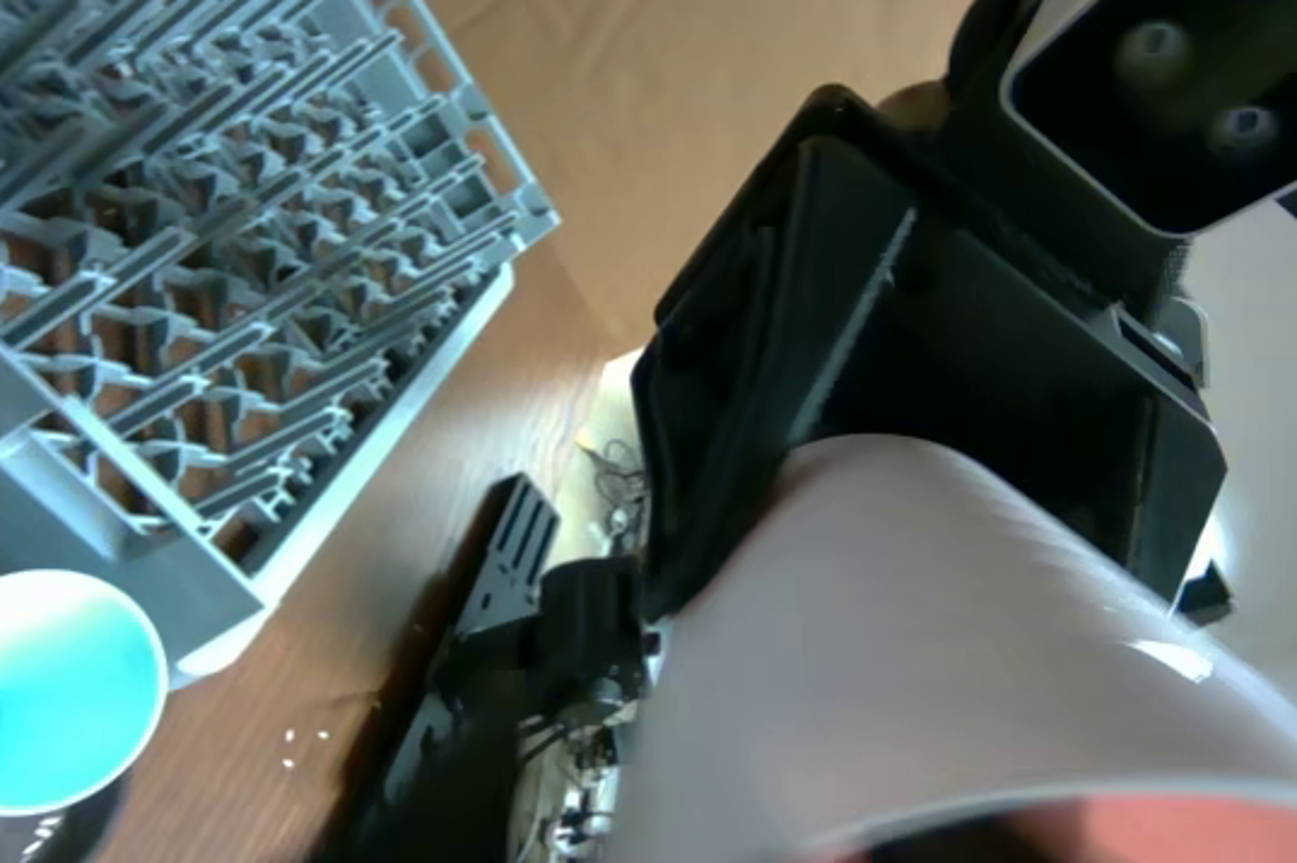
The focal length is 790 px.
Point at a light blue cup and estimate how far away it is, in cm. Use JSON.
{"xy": [39, 680], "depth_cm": 27.9}
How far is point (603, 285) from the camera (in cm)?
95.7
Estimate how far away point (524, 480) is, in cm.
67.8
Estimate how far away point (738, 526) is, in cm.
9.9
